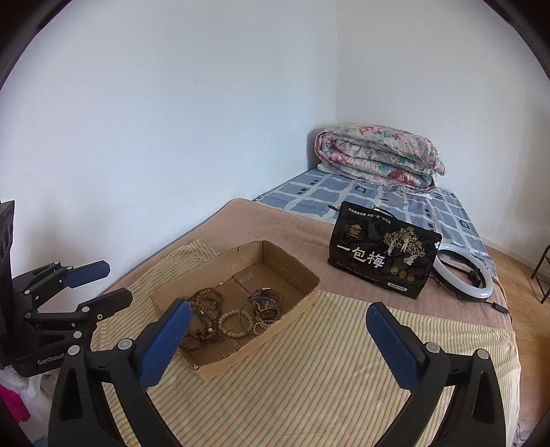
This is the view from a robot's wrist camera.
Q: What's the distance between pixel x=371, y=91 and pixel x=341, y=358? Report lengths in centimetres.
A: 161.5
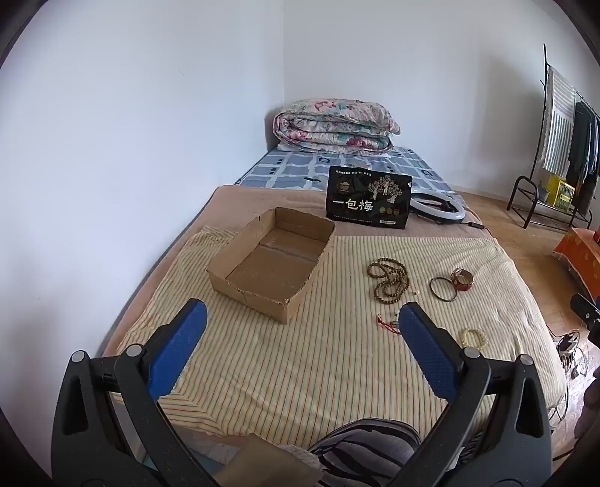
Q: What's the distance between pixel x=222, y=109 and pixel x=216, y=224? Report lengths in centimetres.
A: 44.4
